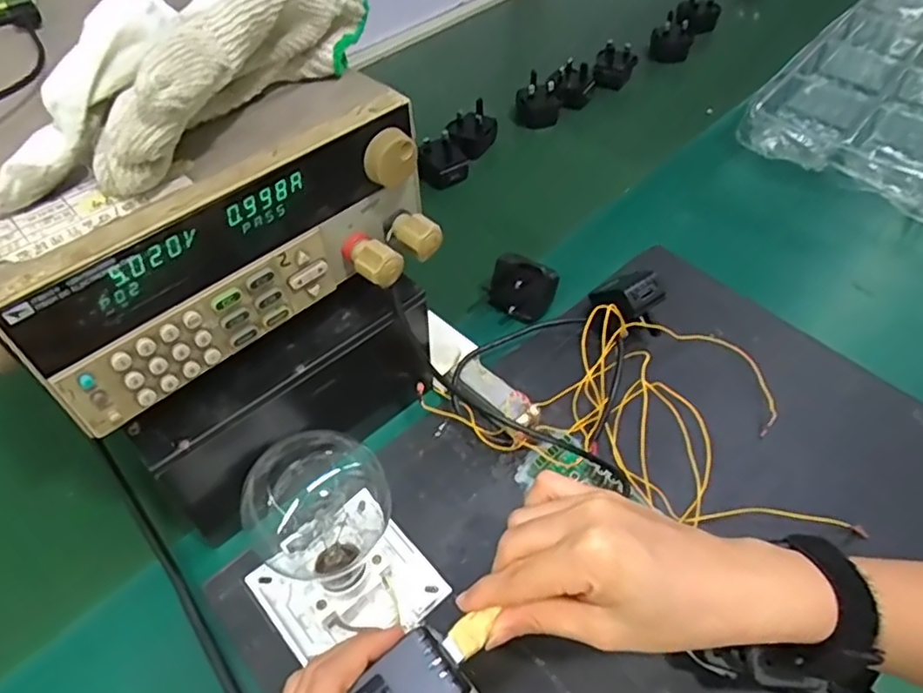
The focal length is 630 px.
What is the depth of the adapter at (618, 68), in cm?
75.5
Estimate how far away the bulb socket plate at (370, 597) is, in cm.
36.5
